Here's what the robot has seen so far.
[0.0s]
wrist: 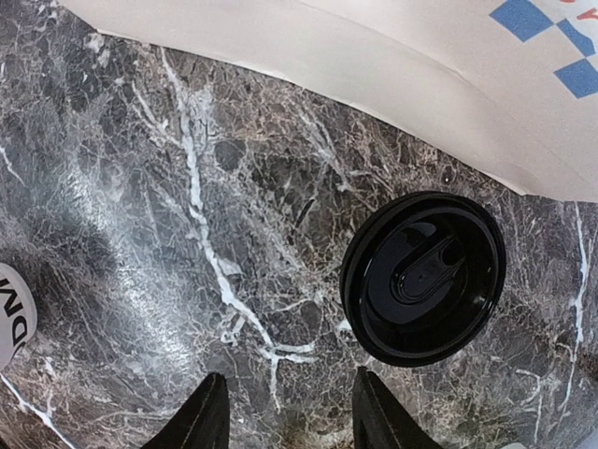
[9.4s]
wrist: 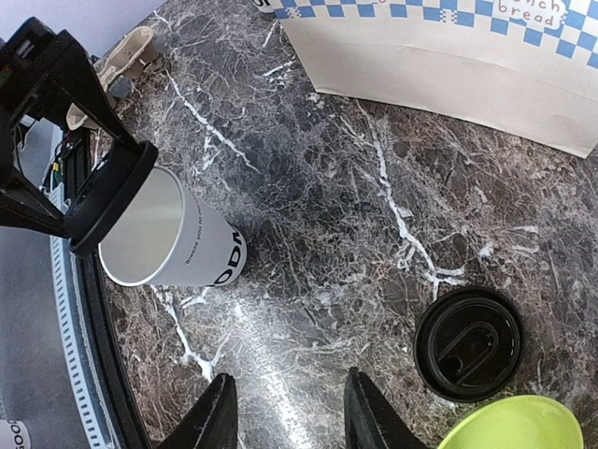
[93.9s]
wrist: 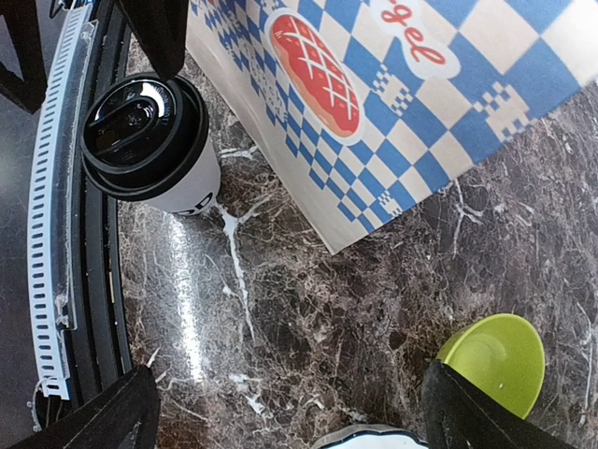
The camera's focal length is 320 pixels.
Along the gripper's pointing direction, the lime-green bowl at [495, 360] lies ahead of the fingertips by 3.9in.
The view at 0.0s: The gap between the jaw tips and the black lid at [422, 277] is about 3.8in.
